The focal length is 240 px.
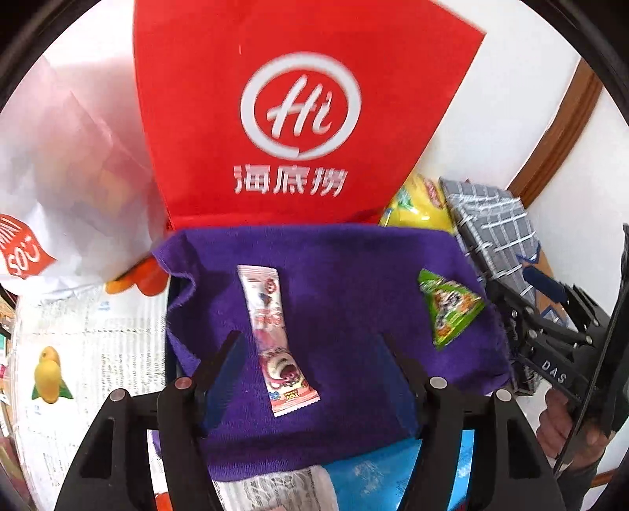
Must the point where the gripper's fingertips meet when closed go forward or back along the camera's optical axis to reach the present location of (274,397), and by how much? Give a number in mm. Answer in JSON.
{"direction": "forward", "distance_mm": 38}

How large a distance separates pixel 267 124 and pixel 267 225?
0.103 metres

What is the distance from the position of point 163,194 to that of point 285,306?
0.493 feet

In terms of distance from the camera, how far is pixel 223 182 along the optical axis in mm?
179

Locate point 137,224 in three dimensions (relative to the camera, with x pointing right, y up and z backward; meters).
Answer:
(-0.167, 0.047, -0.185)

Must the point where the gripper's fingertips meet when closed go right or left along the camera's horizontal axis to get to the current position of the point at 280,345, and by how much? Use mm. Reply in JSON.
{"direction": "left", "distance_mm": 23}

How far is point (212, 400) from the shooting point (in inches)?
2.73

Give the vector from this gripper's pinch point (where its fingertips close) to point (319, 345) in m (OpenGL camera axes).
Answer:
(0.008, -0.030, -0.078)

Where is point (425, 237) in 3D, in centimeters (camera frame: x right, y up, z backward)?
(14.4, 4.5, -27.6)

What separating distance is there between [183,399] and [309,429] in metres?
0.139

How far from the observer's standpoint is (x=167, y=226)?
0.763ft

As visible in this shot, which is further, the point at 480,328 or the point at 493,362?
the point at 480,328

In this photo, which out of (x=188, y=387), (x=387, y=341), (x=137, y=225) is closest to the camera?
(x=188, y=387)

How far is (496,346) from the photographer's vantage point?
205 mm

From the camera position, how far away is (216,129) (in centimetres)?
13.6

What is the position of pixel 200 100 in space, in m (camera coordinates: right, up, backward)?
(-0.070, 0.110, -0.114)

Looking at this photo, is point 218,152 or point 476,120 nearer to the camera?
point 218,152

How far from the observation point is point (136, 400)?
62 mm

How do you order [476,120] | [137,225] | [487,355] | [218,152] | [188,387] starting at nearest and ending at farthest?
[188,387], [218,152], [137,225], [487,355], [476,120]

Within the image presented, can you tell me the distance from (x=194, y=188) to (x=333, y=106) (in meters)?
0.127

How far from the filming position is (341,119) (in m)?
0.148

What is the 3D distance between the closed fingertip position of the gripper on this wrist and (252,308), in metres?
0.076

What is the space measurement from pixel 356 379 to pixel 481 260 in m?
0.223

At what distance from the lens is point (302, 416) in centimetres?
17.1

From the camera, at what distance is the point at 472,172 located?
368 mm

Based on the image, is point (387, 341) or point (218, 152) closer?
point (387, 341)

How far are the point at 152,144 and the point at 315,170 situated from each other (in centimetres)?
13.1
